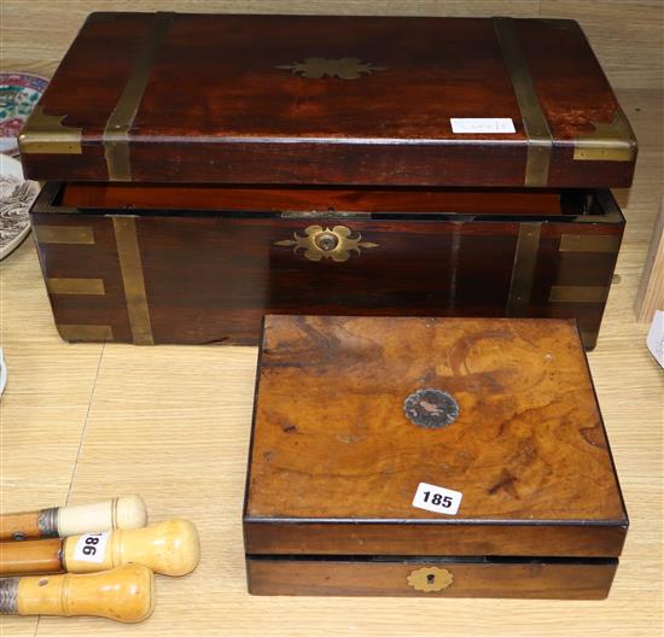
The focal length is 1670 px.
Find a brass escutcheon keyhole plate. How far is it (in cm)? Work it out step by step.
Location: (327, 243)
Edges: (275, 243), (377, 244)
Size in the image = √((377 − 275)² + (244 − 243)²) = 102 px
Real size ≈ 8.3 cm
Depth = focal length × real size ÷ size in the image = 1670 × 8.3 ÷ 102 = 135.9 cm
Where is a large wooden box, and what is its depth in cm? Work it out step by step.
Location: (325, 173)
Edges: (35, 177), (634, 158)
Size in the image = √((634 − 35)² + (177 − 158)²) = 599 px
Real size ≈ 49.5 cm
Depth = focal length × real size ÷ size in the image = 1670 × 49.5 ÷ 599 = 138.0 cm
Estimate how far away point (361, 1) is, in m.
1.670
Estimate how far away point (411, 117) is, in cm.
134.6
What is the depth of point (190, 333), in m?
1.433
